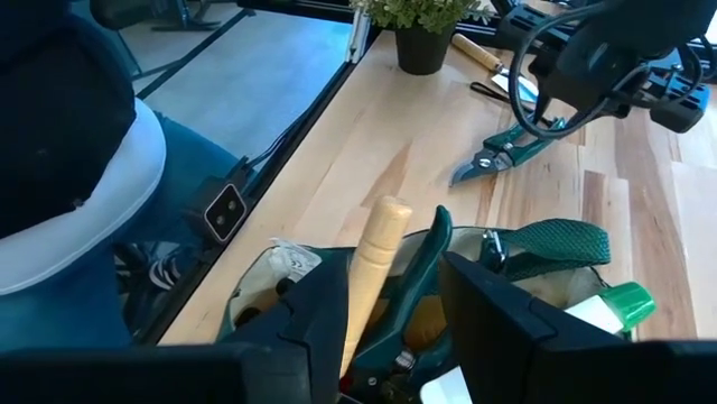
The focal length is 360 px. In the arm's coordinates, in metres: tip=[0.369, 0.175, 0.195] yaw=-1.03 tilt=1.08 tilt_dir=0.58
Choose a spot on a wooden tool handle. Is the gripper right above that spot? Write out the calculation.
Wooden tool handle: at (389, 217)
Spot straight below the gripper: (399, 363)
Offset right in the image ≈ -0.004 m
Offset up in the image ≈ 0.035 m
Image right, in the arm's axes = (cos(yaw), sin(yaw)) = (cos(-1.03), sin(-1.03)) = (0.515, -0.857)
Image up, in the arm's axes = (-sin(yaw), cos(yaw)) = (0.857, 0.515)
Move = offset right × image right + offset up × image up = -0.004 × (0.515, -0.857) + 0.035 × (0.857, 0.515) = (0.028, 0.021) m
New position = tip + move = (0.369, 0.175) + (0.028, 0.021) = (0.397, 0.196) m
Distance to move = √(0.028² + 0.021²) = 0.035 m
Lined up (within 0.02 m)? 0.035 ≥ 0.02, so no
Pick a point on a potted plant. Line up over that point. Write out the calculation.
Potted plant: at (424, 20)
Spot straight below the gripper: (399, 363)
Offset right in the image ≈ 0.045 m
Offset up in the image ≈ 0.353 m
Image right, in the arm's axes = (cos(yaw), sin(yaw)) = (cos(-1.03), sin(-1.03)) = (0.515, -0.857)
Image up, in the arm's axes = (-sin(yaw), cos(yaw)) = (0.857, 0.515)
Move = offset right × image right + offset up × image up = 0.045 × (0.515, -0.857) + 0.353 × (0.857, 0.515) = (0.326, 0.143) m
New position = tip + move = (0.369, 0.175) + (0.326, 0.143) = (0.695, 0.318) m
Distance to move = √(0.326² + 0.143²) = 0.356 m
Already lined up (within 0.02 m)? 0.356 ≥ 0.02, so no
